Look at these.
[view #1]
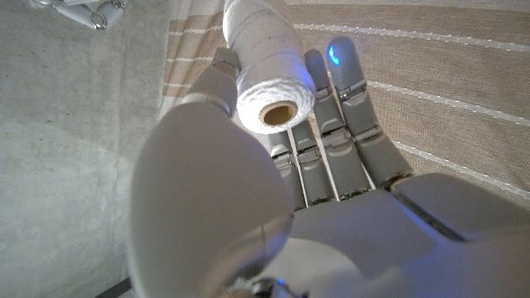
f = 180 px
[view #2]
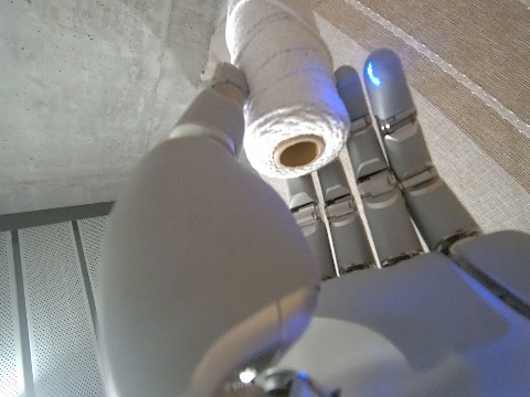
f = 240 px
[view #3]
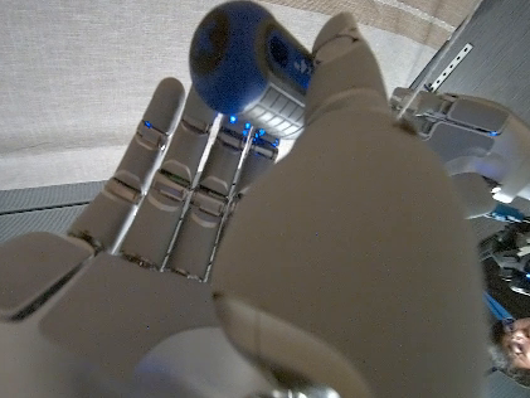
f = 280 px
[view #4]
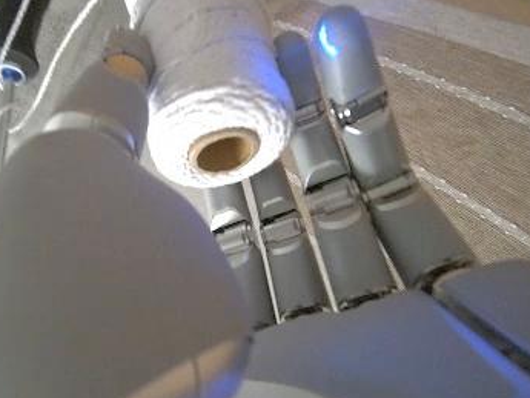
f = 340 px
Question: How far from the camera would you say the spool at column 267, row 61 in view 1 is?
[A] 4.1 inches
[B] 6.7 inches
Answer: A

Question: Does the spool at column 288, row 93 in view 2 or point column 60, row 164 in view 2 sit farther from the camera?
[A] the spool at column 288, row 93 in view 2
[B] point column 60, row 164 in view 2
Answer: B

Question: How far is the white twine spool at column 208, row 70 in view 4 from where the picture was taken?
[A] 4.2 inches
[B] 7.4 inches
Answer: A

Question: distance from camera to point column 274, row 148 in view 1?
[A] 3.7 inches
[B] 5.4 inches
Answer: B

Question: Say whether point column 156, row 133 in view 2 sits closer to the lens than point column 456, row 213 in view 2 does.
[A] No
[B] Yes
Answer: A

